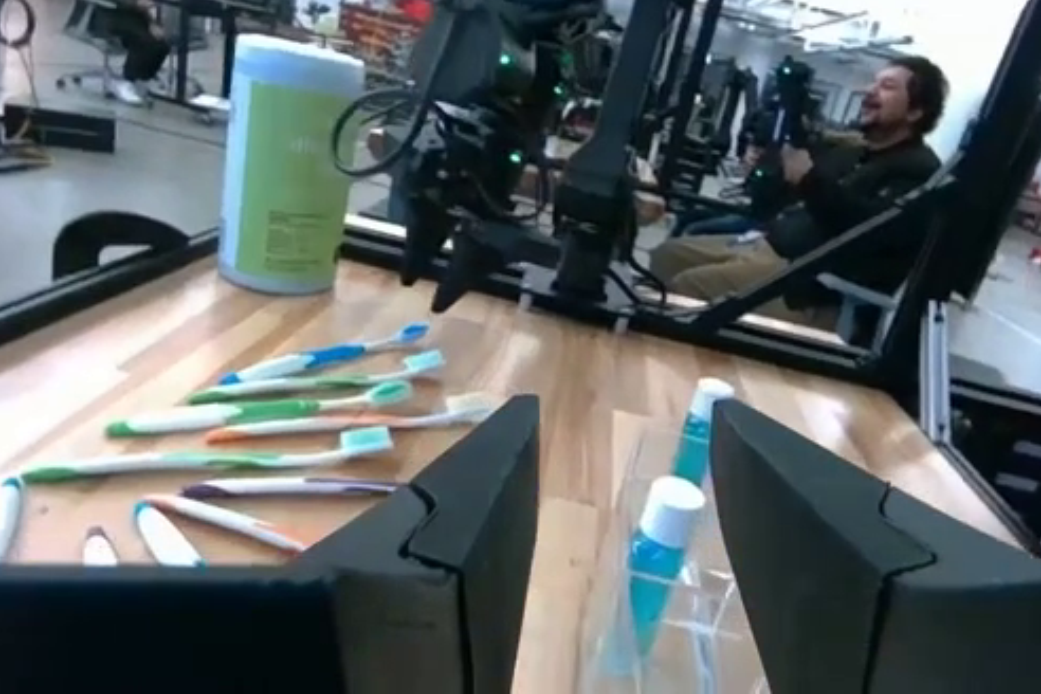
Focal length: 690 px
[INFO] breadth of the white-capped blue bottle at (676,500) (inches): 1.0
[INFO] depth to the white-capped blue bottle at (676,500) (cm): 33.5
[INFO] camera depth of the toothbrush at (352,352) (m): 0.609
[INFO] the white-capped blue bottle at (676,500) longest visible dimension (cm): 7.7
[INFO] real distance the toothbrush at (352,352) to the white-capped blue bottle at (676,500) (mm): 370
